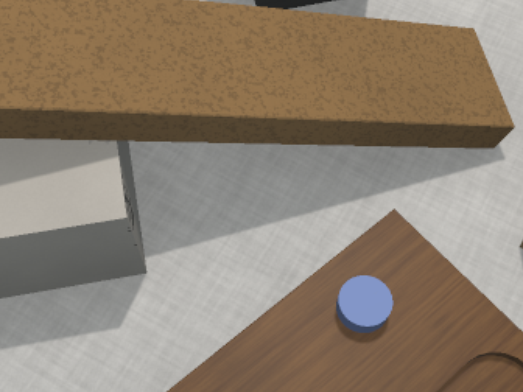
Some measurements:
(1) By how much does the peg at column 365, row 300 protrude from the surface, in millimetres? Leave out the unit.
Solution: 7
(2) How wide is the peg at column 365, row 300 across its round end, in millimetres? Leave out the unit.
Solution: 19
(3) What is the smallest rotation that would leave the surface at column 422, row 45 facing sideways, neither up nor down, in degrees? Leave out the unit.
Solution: 73
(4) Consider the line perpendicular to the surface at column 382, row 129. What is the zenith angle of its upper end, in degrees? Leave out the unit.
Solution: 89
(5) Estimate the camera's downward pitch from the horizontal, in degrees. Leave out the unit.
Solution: 60
